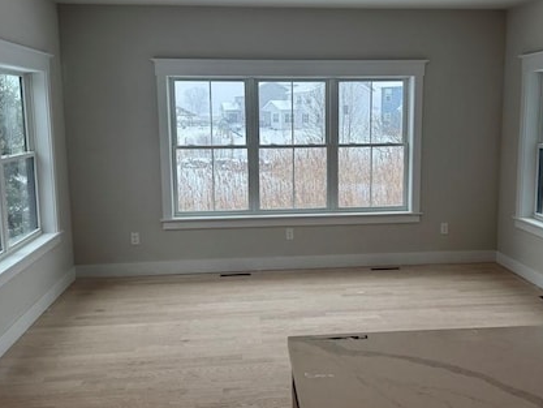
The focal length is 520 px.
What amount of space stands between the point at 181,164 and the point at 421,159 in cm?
240

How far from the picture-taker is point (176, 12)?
4849mm

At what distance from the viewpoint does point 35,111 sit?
14.6 ft

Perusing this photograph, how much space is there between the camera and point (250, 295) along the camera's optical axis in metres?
4.59

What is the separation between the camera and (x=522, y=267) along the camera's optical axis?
4907mm

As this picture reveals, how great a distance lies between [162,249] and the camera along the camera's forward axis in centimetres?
525

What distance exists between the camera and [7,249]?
388 centimetres

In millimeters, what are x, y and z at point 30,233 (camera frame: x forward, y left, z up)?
(4372, 1936, -238)

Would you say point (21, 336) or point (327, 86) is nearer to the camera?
point (21, 336)

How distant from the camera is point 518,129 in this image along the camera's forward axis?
4.83 m

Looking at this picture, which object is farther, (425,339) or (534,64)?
(534,64)

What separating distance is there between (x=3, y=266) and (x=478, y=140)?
4.36 metres

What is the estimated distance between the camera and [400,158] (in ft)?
17.4

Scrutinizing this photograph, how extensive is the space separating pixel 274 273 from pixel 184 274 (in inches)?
34.9

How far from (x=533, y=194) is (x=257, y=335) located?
9.82ft

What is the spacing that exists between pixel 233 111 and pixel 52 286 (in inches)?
88.4

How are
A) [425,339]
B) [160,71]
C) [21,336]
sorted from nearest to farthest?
[425,339], [21,336], [160,71]

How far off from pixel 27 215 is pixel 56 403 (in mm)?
1916

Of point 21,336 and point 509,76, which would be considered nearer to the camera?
point 21,336

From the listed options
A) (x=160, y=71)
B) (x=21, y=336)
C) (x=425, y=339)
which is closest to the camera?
(x=425, y=339)

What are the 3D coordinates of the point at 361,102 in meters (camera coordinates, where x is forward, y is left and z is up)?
(5.19, -0.91, 1.02)

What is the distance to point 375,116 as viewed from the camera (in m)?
5.23

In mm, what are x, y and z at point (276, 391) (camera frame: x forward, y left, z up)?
(2992, -34, -1057)
